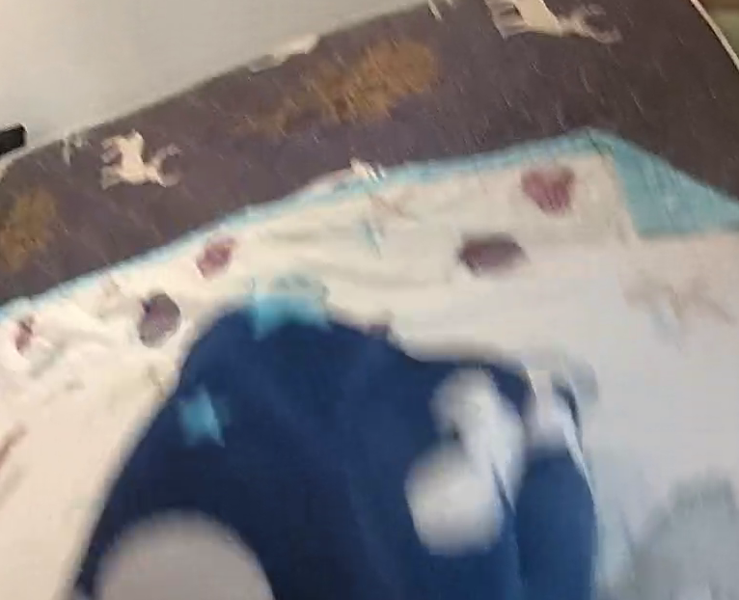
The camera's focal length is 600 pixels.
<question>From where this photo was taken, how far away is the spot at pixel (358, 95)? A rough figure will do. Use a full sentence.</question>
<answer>From where the picture was taken, the spot at pixel (358, 95) is about 1.15 m away.</answer>
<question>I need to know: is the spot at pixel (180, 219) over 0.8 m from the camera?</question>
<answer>Yes</answer>
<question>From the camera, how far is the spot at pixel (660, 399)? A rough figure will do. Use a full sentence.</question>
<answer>The spot at pixel (660, 399) lies at roughly 0.35 m from the camera.</answer>
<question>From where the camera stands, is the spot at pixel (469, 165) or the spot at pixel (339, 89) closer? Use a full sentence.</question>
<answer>Of the two, the spot at pixel (469, 165) and the spot at pixel (339, 89), the one nearest the camera is the spot at pixel (469, 165).</answer>
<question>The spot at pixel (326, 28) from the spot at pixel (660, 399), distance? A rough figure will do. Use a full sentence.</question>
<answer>The distance of the spot at pixel (326, 28) from the spot at pixel (660, 399) is about 1.19 m.</answer>
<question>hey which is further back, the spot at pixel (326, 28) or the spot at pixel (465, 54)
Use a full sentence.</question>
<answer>Of the pair the spot at pixel (326, 28) and the spot at pixel (465, 54), the one farther out is the spot at pixel (326, 28).</answer>
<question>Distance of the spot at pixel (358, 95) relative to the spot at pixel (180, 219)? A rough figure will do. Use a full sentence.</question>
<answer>The Euclidean distance from the spot at pixel (180, 219) to the spot at pixel (358, 95) measures 0.43 m.</answer>
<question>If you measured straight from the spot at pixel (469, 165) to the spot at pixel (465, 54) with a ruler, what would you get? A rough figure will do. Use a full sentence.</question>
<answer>The estimated distance from the spot at pixel (465, 54) to the spot at pixel (469, 165) is 0.31 m.</answer>
